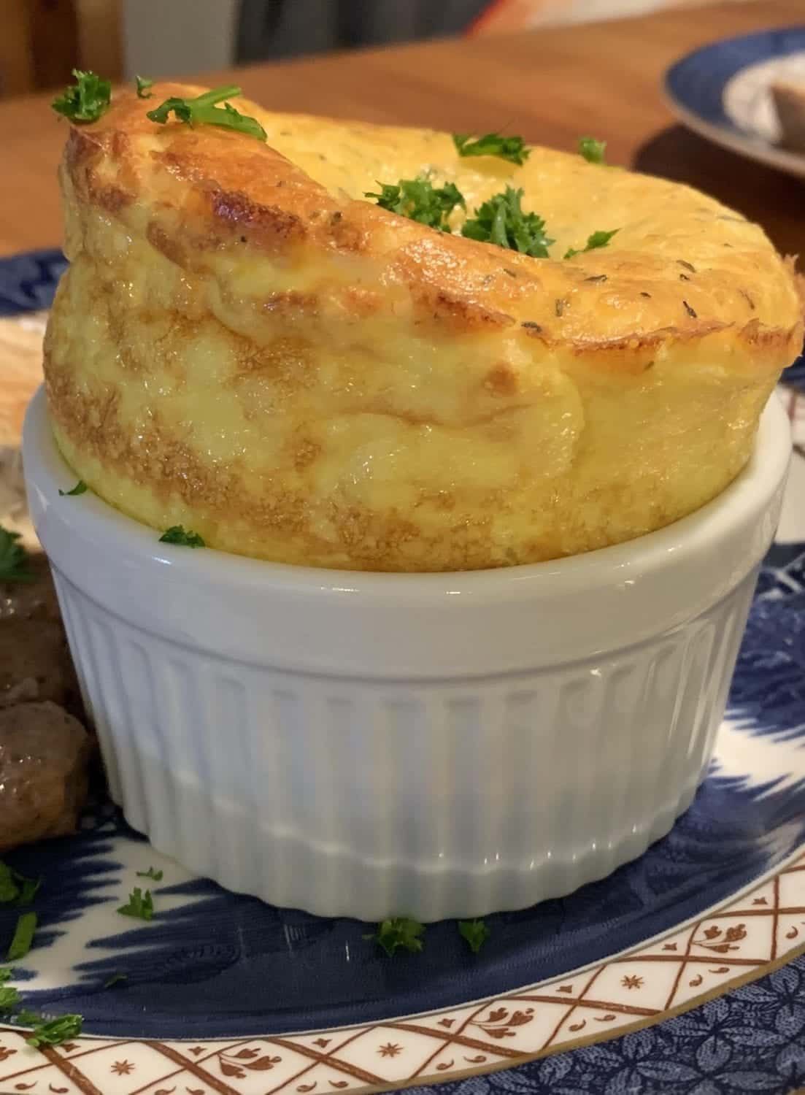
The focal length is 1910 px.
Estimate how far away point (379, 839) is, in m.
0.242
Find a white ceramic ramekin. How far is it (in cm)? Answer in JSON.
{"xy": [406, 700], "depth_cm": 22.9}
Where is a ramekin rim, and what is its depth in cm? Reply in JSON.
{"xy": [412, 582], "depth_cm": 22.1}
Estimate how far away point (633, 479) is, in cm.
22.8
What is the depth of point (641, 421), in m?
0.223
